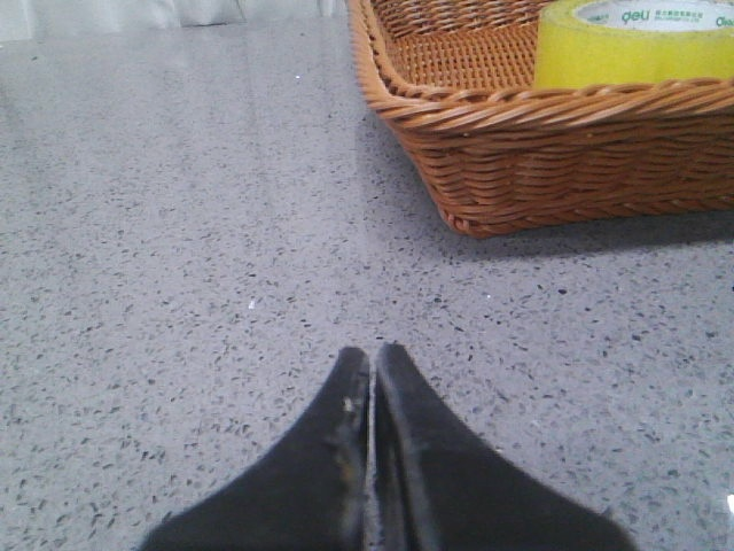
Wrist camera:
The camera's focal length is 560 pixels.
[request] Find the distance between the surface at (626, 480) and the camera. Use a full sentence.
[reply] Relative to the camera, the surface at (626, 480) sits at a depth of 14.4cm.
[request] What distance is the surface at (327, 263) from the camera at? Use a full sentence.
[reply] The distance from the camera to the surface at (327, 263) comes out to 22.9cm.
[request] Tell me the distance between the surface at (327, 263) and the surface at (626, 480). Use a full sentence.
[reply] The estimated distance from the surface at (626, 480) to the surface at (327, 263) is 12.9cm.
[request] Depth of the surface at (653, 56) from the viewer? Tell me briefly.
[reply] The scene depth at the surface at (653, 56) is 22.9cm.
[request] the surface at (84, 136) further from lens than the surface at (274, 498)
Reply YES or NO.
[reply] YES
